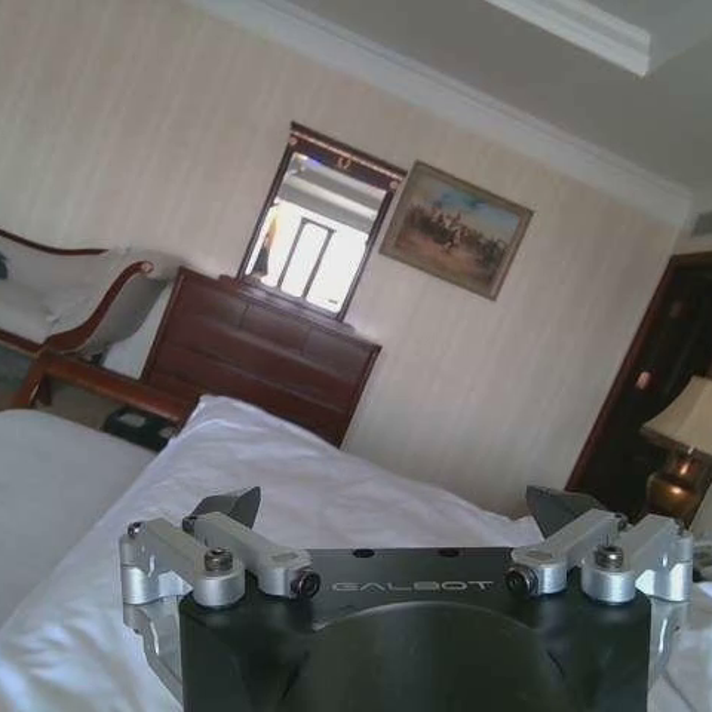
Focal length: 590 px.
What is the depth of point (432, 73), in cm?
341.5
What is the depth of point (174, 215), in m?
3.477
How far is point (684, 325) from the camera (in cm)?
362.2
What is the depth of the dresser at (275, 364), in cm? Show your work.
Actual size ≈ 114.9 cm
Edge pixels: (161, 318), (360, 398)
Apparent size = √((360 − 161)² + (398 − 318)²) = 214 px
Distance = focal length × actual size / apparent size = 590 × 114.9 / 214 = 316.8 cm
